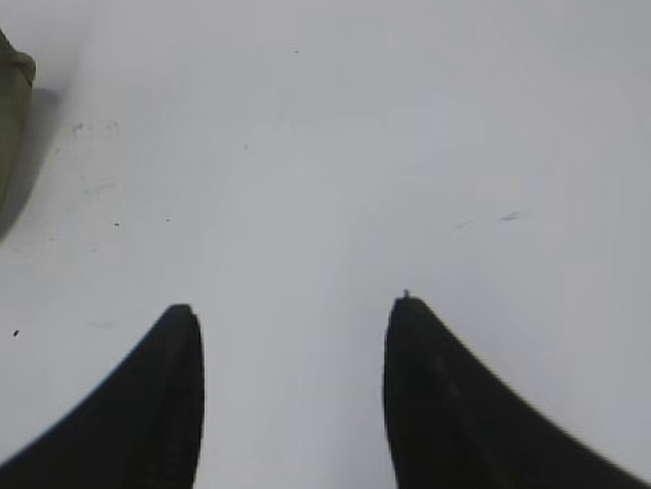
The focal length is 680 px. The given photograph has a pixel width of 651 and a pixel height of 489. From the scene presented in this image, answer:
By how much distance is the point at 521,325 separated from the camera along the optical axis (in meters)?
0.348

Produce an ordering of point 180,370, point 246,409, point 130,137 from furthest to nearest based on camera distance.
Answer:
point 130,137
point 246,409
point 180,370

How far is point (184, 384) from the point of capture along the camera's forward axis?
10.0 centimetres

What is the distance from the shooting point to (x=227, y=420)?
326 millimetres

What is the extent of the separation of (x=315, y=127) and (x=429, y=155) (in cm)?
7.2

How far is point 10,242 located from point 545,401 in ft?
0.975

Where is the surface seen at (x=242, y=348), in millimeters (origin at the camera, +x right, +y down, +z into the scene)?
(-42, 53, 345)

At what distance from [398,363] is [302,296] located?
0.252 metres

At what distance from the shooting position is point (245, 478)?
1.026 ft

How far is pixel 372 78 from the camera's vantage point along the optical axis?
44.1cm

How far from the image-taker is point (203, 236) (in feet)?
1.250

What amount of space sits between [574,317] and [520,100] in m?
0.148

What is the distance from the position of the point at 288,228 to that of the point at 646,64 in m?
0.255

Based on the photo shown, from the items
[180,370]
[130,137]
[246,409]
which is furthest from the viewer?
[130,137]

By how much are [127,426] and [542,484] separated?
46mm

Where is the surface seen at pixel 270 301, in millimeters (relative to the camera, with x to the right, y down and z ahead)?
(-29, 30, 358)

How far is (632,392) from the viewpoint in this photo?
0.330 m

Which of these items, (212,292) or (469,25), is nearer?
(212,292)

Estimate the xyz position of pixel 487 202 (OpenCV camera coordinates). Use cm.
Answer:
(9.1, -2.4, 38.7)

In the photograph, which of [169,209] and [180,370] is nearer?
[180,370]

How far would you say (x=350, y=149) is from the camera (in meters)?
0.410

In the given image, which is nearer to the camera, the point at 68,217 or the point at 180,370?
the point at 180,370

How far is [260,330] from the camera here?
1.149 ft
